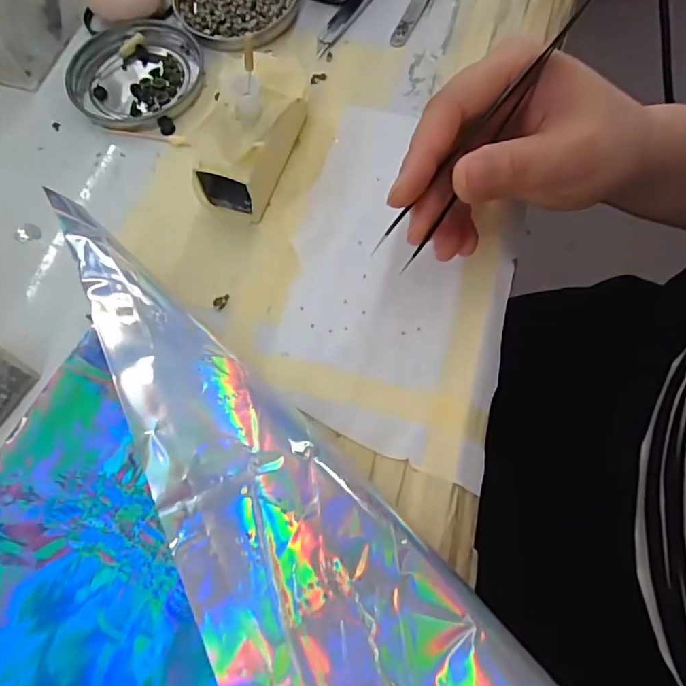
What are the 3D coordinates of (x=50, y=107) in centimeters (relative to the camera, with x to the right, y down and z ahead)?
(-17.4, -13.9, 29.7)

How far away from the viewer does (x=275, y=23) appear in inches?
12.22

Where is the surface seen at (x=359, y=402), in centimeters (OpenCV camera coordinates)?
(0.7, 2.8, 23.0)

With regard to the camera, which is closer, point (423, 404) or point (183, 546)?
point (183, 546)

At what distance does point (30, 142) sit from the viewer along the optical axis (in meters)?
0.292

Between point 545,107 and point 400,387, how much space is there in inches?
5.17

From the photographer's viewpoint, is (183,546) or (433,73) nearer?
(183,546)

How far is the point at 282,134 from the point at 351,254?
0.232 feet

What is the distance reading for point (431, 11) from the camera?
0.323 meters

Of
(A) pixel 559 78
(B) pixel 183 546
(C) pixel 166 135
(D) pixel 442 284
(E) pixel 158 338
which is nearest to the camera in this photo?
(B) pixel 183 546

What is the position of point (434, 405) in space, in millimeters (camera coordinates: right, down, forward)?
(41, 29, 229)

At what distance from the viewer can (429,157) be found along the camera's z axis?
7.85 inches

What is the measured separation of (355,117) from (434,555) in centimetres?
23.3

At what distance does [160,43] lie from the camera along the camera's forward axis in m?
0.317

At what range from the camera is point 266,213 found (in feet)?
0.882

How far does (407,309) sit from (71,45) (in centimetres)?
27.5

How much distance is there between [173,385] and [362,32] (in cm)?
26.1

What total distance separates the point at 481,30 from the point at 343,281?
0.625 ft

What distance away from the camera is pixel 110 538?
20.9 centimetres

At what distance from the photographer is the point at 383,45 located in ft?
1.035

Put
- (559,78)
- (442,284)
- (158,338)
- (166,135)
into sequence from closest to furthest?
(158,338) < (559,78) < (442,284) < (166,135)

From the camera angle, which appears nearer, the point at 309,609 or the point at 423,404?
the point at 309,609

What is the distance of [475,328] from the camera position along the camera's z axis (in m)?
0.247
